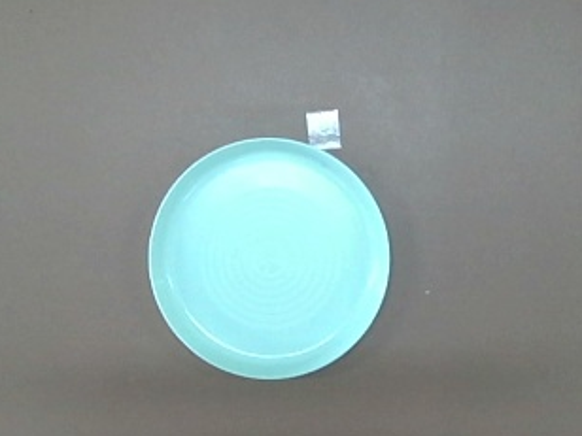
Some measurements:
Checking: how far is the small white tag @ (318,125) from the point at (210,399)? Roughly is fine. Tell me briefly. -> About 23 centimetres.
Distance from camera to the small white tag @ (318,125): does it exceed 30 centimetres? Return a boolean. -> true
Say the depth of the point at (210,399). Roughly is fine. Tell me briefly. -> That's 58 centimetres.
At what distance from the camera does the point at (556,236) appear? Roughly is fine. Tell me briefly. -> Depth: 57 centimetres.
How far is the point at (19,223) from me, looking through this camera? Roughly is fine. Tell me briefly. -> About 58 centimetres.
